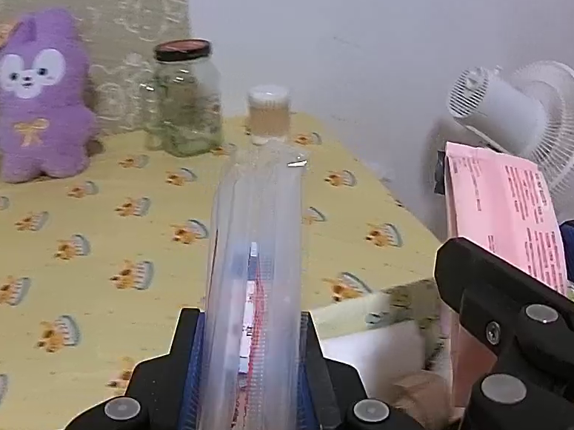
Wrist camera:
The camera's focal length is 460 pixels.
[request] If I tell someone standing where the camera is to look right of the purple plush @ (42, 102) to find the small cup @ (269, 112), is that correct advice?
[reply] Yes.
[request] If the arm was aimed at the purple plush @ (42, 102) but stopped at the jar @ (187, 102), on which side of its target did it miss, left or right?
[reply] Right.
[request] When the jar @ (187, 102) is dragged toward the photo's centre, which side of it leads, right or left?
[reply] Right.
